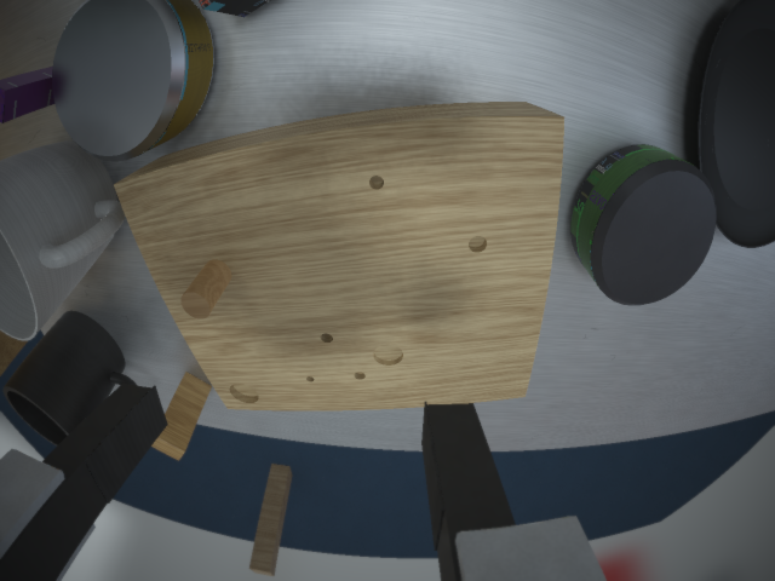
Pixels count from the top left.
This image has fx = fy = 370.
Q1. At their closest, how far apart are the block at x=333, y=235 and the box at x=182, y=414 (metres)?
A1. 0.052

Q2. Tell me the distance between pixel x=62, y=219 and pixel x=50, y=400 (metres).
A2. 0.144

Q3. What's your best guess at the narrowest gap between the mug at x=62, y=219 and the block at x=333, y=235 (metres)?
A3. 0.011

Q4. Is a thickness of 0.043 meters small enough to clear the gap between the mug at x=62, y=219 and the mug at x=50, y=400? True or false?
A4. True

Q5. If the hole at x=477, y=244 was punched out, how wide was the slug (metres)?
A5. 0.008

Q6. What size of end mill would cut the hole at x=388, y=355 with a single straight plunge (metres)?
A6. 0.015

